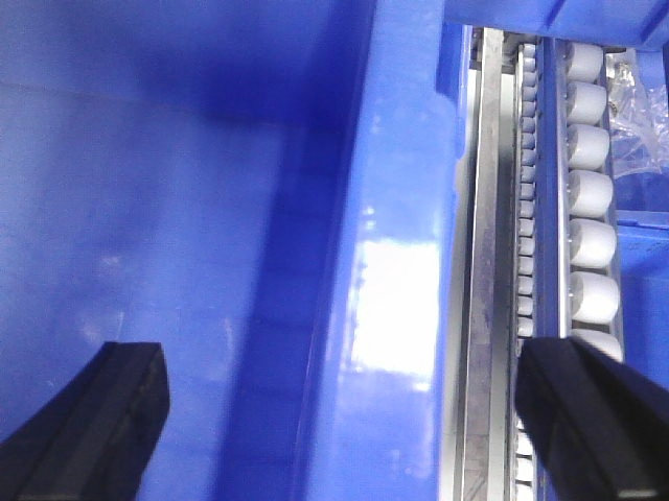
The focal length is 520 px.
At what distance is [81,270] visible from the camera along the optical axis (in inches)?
10.81

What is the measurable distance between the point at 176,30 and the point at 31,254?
141 millimetres

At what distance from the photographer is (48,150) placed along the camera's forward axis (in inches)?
11.84

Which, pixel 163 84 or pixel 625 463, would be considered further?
pixel 163 84

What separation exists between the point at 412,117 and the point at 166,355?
0.18m

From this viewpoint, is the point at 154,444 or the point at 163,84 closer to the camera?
the point at 154,444

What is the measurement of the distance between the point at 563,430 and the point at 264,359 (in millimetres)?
191

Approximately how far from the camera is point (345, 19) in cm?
23.2

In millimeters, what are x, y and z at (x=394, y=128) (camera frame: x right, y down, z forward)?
(16, -27, 134)

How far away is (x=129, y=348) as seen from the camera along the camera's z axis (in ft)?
0.35

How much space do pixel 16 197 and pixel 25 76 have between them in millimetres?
74

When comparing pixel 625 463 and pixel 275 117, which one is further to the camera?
pixel 275 117

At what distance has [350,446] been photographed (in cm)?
10.5

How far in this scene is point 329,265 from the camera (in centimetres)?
12.6

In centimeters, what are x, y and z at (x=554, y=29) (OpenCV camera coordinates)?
(13.6, -12.5, 32.0)

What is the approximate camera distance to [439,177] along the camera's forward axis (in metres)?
0.13

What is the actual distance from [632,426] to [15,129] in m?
0.33

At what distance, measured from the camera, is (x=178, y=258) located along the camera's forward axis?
279 millimetres

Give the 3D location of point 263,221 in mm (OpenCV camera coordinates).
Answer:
(-39, -6, 291)

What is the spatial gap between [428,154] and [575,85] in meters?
0.30

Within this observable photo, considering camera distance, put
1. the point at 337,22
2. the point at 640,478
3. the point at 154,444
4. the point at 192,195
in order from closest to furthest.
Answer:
the point at 640,478 < the point at 154,444 < the point at 337,22 < the point at 192,195

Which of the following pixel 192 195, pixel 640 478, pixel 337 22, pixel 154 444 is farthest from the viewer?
pixel 192 195

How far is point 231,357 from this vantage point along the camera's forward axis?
26.3cm
